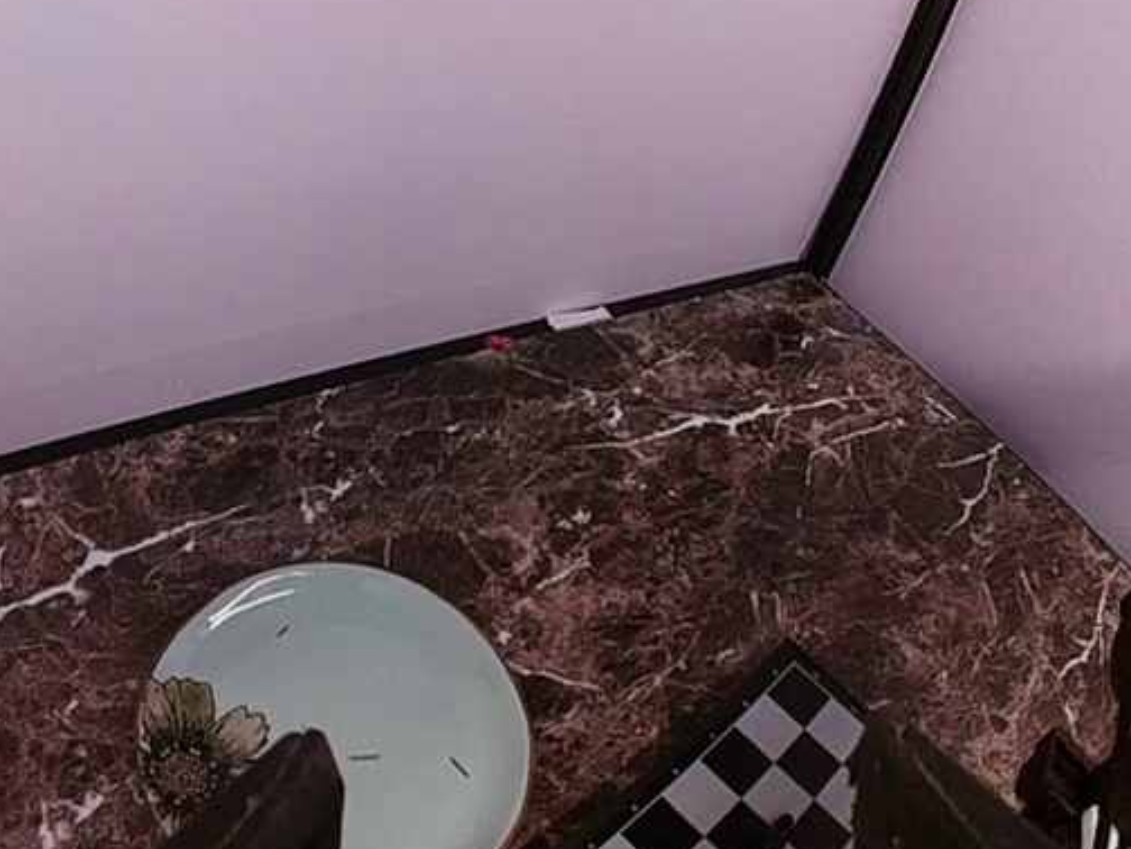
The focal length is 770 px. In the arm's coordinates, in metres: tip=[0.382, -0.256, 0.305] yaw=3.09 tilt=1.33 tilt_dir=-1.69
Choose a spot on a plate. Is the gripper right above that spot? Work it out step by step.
Plate: pixel (346, 652)
Going straight down, the gripper lands: below the picture
Offset right in the picture ≈ -0.062 m
Offset up in the picture ≈ 0.165 m
Picture right, in the arm's axes = (cos(yaw), sin(yaw)) = (cos(3.09), sin(3.09)) = (-0.999, 0.052)
Picture up, in the arm's axes = (-sin(yaw), cos(yaw)) = (-0.052, -0.999)
Move = offset right × picture right + offset up × picture up = -0.062 × (-0.999, 0.052) + 0.165 × (-0.052, -0.999) = (0.053, -0.168) m
Target = tip + move = (0.382, -0.256) + (0.053, -0.168) = (0.435, -0.424) m
Length of the move = √(0.053² + (-0.168)²) = 0.176 m
Lined up (within 0.02 m)? 0.176 ≥ 0.02, so no
